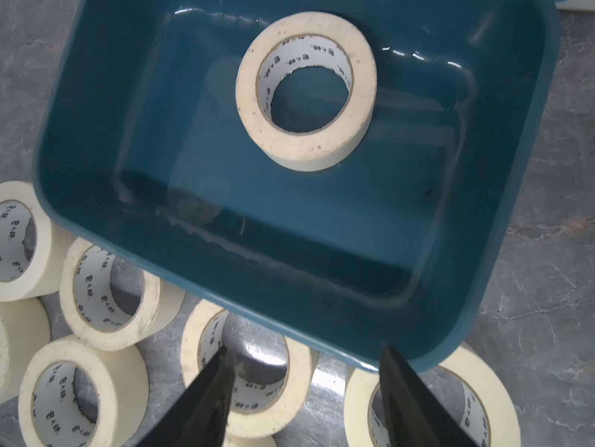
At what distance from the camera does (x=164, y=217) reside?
26.8 centimetres

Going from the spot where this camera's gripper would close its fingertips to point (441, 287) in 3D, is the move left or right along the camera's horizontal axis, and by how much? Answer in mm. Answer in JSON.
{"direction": "right", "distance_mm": 97}

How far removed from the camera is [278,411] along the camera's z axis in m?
0.20

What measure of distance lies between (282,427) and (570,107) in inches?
12.90

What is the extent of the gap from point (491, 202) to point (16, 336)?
452 millimetres

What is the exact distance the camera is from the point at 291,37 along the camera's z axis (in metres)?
0.20

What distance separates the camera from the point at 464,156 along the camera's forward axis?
197mm

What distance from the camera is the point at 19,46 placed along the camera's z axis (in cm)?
33.7

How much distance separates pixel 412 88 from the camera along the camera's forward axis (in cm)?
21.9

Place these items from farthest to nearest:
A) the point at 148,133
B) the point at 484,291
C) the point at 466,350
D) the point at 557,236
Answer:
1. the point at 148,133
2. the point at 557,236
3. the point at 466,350
4. the point at 484,291

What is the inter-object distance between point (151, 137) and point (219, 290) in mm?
195

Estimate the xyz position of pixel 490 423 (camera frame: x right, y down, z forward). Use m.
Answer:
(0.130, 0.125, 0.169)

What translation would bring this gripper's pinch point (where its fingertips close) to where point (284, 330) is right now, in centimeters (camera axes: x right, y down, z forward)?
(-1.1, 1.5, 6.7)

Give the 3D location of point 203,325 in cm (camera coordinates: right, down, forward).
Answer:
(-8.0, 8.1, 21.9)

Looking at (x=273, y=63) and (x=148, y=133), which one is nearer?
(x=273, y=63)

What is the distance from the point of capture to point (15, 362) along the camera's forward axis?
0.907ft

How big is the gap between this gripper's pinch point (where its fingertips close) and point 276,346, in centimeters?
15.8

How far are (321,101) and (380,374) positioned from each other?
0.21 m

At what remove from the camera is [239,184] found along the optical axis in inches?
9.90

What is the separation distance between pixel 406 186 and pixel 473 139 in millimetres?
57

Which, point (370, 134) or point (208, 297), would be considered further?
point (370, 134)

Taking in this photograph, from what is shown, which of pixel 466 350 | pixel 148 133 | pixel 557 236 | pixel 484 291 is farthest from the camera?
pixel 148 133

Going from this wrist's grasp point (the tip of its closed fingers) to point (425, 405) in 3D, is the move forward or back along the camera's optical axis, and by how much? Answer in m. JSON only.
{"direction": "back", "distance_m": 0.027}

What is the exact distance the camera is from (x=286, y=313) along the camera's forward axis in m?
0.17

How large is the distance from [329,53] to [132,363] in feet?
1.10

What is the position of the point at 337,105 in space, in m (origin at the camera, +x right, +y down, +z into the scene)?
(0.038, -0.103, 0.232)

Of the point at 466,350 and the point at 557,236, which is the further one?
the point at 557,236
